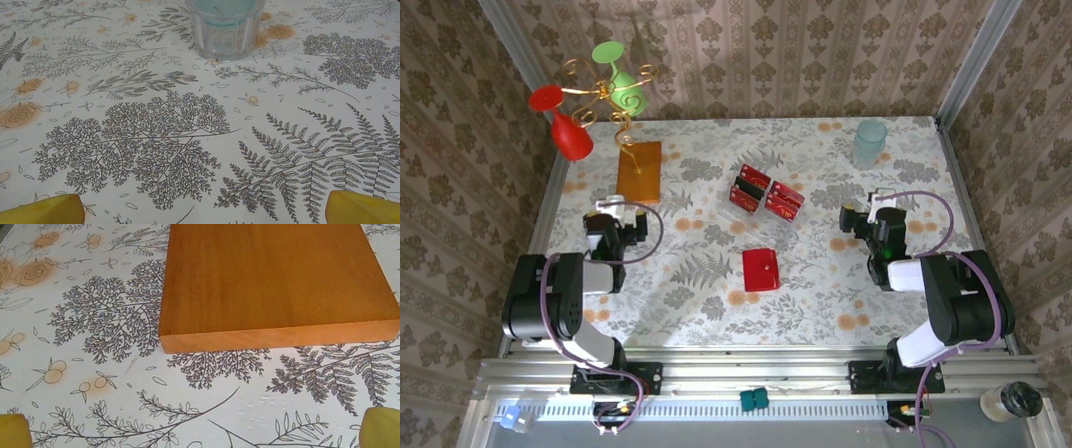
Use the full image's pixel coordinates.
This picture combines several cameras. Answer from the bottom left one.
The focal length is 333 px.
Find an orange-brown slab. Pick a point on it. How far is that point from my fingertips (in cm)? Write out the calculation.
Where the fingertips would meet: at (194, 427), depth ~ 9.4 cm
Orange-brown slab: at (270, 246), depth ~ 20.2 cm
Forward = object depth - fingertip depth = 20.2 - 9.4 = 10.8 cm
Right of the fingertips ~ 4.8 cm
Down from the fingertips ~ -7.1 cm
Distance = sqrt(forward**2 + right**2 + down**2) = sqrt(10.8**2 + 4.8**2 + (-7.1)**2) = 13.8 cm
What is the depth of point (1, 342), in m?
0.214
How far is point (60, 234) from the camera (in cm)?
28.1
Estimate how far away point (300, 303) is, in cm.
17.0
